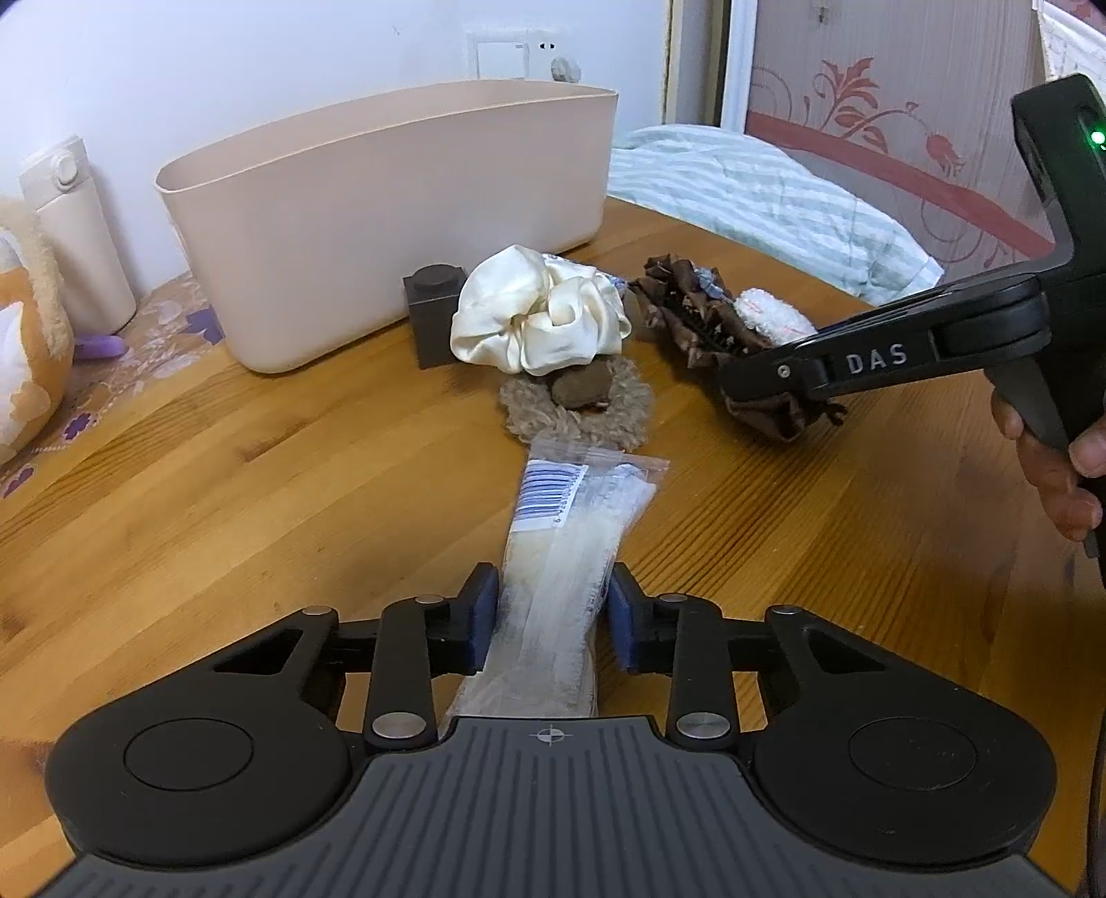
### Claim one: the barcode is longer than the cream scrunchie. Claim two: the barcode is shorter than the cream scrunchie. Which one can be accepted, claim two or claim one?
Claim two

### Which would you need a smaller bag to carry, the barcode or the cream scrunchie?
The barcode

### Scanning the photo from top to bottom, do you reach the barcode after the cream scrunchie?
Yes

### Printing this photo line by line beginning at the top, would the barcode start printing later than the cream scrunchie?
Yes

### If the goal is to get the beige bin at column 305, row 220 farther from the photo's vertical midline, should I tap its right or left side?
Right

